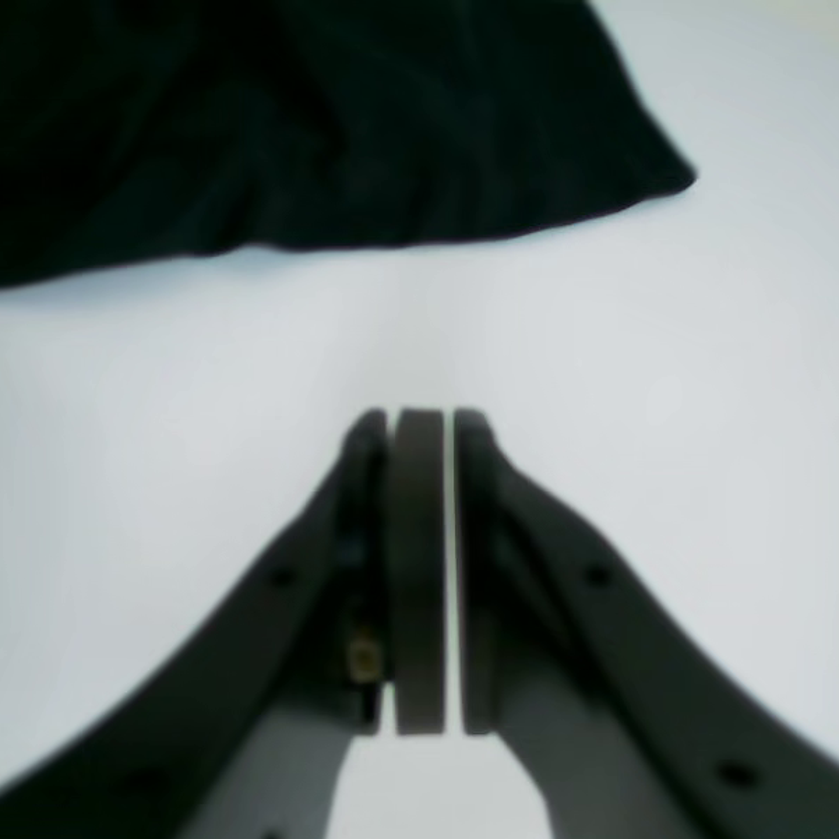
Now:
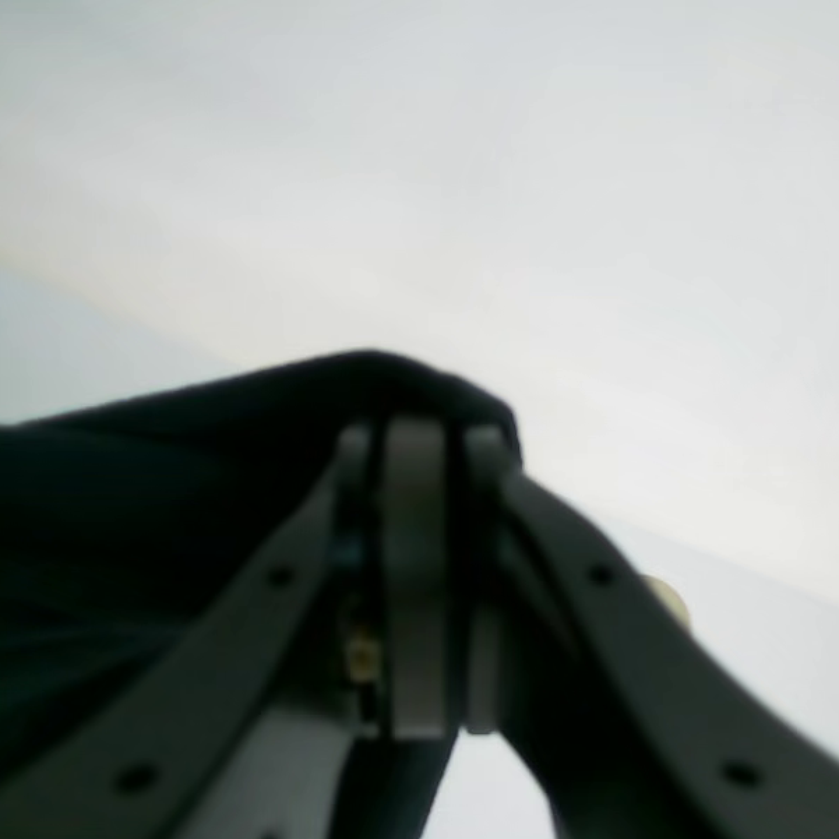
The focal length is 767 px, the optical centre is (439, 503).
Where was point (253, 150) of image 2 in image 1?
out of view
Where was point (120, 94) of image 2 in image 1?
out of view
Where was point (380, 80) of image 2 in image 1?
out of view
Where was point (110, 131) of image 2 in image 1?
out of view
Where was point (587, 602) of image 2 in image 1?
on the gripper
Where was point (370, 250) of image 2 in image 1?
out of view
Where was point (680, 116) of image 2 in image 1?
out of view
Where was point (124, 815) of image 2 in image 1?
on the gripper
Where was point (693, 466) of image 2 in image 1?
out of view
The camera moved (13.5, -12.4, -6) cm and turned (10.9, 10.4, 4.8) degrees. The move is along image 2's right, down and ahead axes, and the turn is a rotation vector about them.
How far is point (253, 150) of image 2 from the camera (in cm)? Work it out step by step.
Match in image 1: out of view, so can't triangulate
Depth by eye ~ 50.9 cm
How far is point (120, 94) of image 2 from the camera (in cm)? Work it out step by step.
Match in image 1: out of view, so can't triangulate
Depth by eye ~ 49.5 cm
